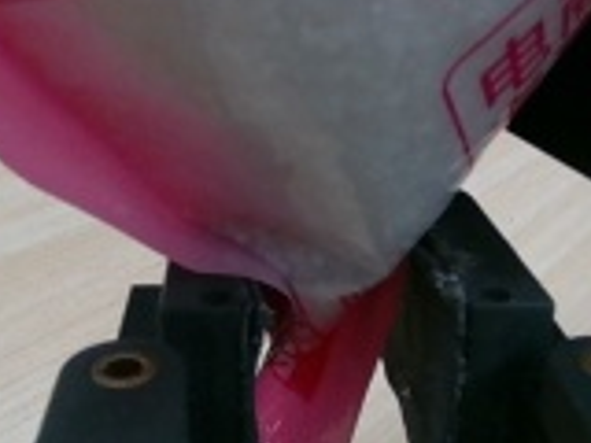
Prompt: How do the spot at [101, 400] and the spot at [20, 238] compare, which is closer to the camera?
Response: spot at [101, 400]

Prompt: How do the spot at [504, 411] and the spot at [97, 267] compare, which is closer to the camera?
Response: spot at [504, 411]

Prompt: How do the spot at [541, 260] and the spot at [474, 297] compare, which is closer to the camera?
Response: spot at [474, 297]

